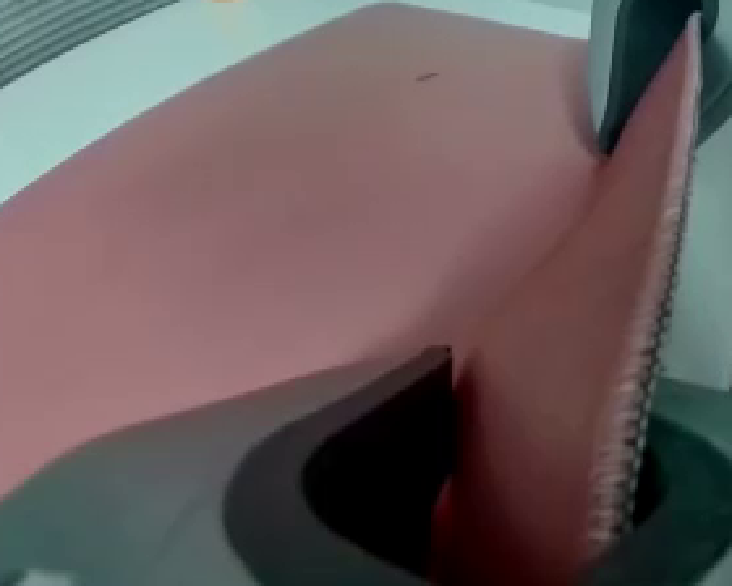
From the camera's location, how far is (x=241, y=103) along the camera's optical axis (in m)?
0.271

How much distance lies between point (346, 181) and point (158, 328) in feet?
0.370

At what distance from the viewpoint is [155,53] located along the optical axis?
404 mm

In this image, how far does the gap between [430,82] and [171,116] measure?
0.202 meters

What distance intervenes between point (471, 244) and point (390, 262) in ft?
0.113

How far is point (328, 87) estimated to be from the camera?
0.259m

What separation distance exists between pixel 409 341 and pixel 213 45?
0.415 metres

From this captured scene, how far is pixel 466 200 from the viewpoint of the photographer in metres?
0.173

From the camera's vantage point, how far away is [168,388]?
0.174 metres

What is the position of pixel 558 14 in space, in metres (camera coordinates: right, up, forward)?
(0.191, 0.276, 0.297)

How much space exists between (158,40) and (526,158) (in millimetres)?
509

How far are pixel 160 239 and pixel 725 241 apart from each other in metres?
0.279

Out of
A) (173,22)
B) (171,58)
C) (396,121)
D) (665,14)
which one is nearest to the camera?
(665,14)

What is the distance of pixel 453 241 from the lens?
0.163 metres

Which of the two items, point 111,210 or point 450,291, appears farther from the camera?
point 111,210

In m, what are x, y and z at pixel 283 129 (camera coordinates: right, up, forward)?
(-0.056, 0.100, 0.240)

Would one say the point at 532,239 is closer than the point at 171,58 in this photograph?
Yes

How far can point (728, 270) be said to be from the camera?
133 millimetres

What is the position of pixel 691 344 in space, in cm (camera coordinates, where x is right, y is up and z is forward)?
(12.2, -3.0, 12.7)

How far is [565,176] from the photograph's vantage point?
0.532 ft

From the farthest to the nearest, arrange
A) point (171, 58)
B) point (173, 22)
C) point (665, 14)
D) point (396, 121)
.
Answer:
point (173, 22), point (171, 58), point (396, 121), point (665, 14)

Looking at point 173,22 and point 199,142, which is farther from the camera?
point 173,22

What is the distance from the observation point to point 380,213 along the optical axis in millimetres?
183
